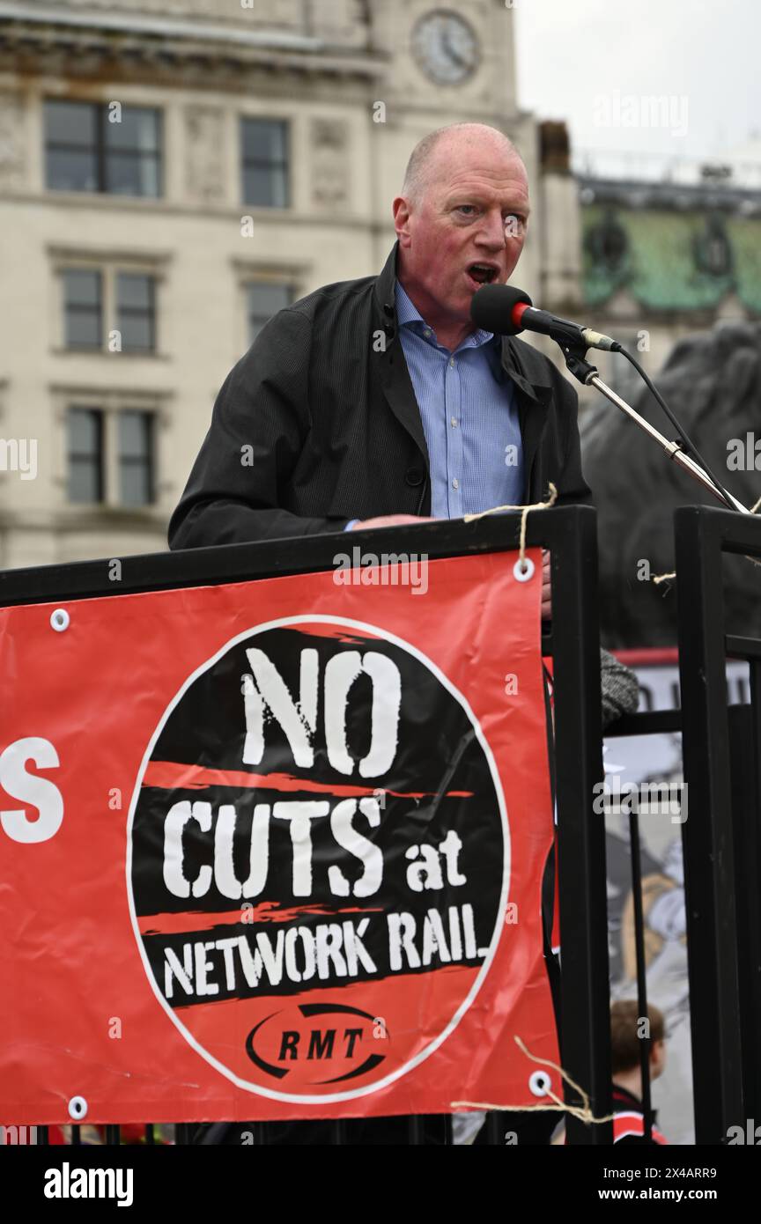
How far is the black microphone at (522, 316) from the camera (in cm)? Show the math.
Opposite edges: (471, 312), (620, 346)
Actual size across the view ≈ 27.3 cm
Apparent size = √((620 - 471)² + (346 - 312)²) = 153 px
Focal length ≈ 3670 px
Depth = focal length × actual size / apparent size = 3670 × 27.3 / 153 = 654.8 cm
